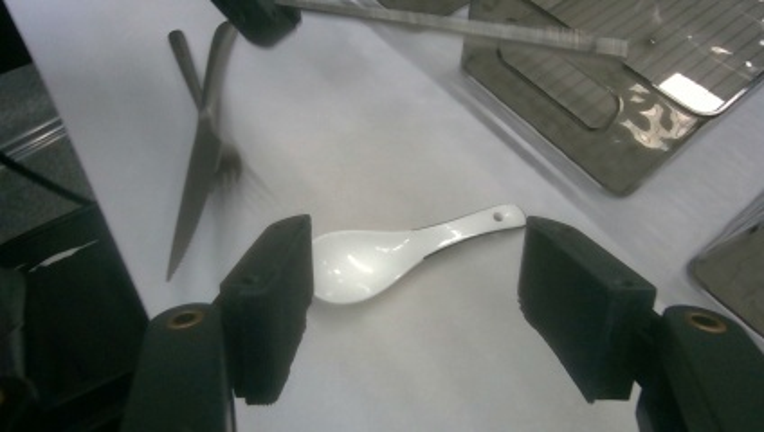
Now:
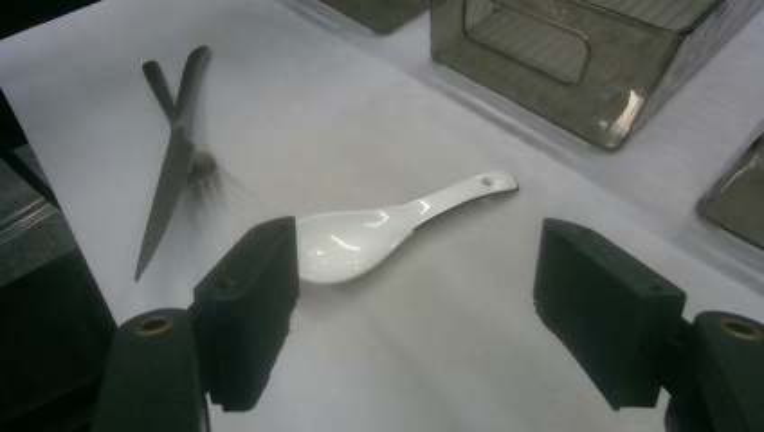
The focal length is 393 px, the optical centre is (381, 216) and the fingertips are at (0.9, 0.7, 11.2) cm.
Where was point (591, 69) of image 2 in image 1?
[617, 121]
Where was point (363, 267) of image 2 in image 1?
[373, 290]
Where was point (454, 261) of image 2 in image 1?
[458, 292]
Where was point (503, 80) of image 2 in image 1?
[529, 106]
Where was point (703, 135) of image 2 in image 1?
[712, 190]
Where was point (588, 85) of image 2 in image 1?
[611, 134]
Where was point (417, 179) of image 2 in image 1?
[433, 204]
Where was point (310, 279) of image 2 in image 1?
[324, 299]
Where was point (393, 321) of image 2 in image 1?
[396, 342]
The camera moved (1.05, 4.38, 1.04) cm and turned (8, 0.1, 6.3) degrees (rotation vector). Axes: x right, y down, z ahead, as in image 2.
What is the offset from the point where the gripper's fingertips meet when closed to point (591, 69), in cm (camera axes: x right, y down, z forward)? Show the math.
Same point in image 1: (617, 121)
Lens distortion: small
Corrected for the turn = (617, 121) rotated by (-8, -0.1, -6.3) degrees = (601, 153)
Disparity in y = 153 - 69 = 84 px
Pixels from centre = 153 - 216 = -63 px
Depth = (focal length * move down - pixels from centre * move ahead) / disparity = (393 * 4.38 - (-63) * 1.04) / 84 = (1721.34 - (-65.52)) / 84 = 1786.86 / 84 = 21.3 cm
Right of the camera ≈ 11.5 cm
Down from the camera ≈ -8.1 cm
From the fingertips = (right, down, depth) - fingertips = (11.5, -8.1, 21.3) - (0.9, 0.7, 11.2) = (10.6, -8.8, 10.1) cm
Is that point where the fingertips would close? no
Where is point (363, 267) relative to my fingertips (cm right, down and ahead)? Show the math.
Same point in image 1: (373, 290)
Lens distortion: small
Corrected for the turn = (373, 290) rotated by (-8, -0.1, -6.3) degrees = (384, 349)
Disparity in y = 349 - 267 = 82 px
Pixels from centre = 349 - 216 = 133 px
Depth = (focal length * move down - pixels from centre * move ahead) / disparity = (393 * 4.38 - 133 * 1.04) / 82 = (1721.34 - 138.32) / 82 = 1583.02 / 82 = 19.3 cm
Right of the camera = (x - centre x) * depth / focal length = (363 - 381) * 19.3 / 393 = -0.9 cm
Down from the camera = (y - centre y) * depth / focal length = (267 - 216) * 19.3 / 393 = 2.5 cm
From the fingertips = (right, down, depth) - fingertips = (-0.9, 2.5, 19.3) - (0.9, 0.7, 11.2) = (-1.8, 1.8, 8.1) cm
Is that point where the fingertips would close? no
